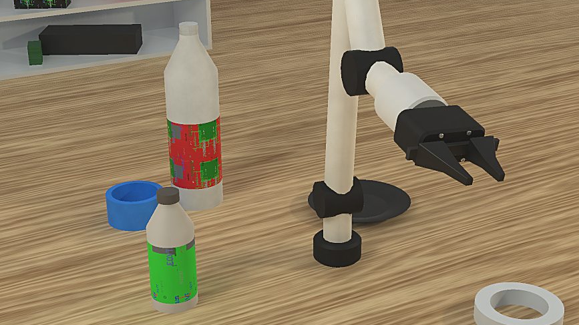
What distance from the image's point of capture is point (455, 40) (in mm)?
2560

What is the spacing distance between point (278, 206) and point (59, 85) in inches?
34.87

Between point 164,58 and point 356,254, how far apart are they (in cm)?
121.6

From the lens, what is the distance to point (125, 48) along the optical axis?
2409 mm

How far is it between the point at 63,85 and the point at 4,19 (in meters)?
0.214

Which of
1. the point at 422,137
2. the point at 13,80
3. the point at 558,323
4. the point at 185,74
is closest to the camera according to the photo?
the point at 422,137

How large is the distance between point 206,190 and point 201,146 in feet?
0.264

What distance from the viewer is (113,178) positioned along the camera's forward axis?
5.498 feet

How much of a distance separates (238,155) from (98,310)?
1.938 feet

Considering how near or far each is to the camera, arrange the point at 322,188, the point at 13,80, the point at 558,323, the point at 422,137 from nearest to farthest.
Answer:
1. the point at 422,137
2. the point at 558,323
3. the point at 322,188
4. the point at 13,80

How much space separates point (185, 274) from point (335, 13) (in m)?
0.402

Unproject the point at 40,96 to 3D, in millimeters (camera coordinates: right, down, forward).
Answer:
(-580, -154, 2130)

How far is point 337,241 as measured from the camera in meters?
1.353

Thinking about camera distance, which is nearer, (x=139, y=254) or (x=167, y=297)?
(x=167, y=297)

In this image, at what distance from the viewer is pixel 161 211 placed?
3.951 feet

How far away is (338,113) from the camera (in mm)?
1264

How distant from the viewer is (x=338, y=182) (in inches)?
51.69

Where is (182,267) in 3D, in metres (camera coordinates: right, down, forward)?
(-0.143, 0.141, 1.222)

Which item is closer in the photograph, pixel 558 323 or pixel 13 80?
pixel 558 323

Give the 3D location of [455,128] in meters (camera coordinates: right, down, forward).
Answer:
(0.174, -0.036, 0.959)

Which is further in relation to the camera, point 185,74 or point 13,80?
point 13,80

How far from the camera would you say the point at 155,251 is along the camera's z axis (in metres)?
1.212

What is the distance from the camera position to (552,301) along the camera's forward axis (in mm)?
1216
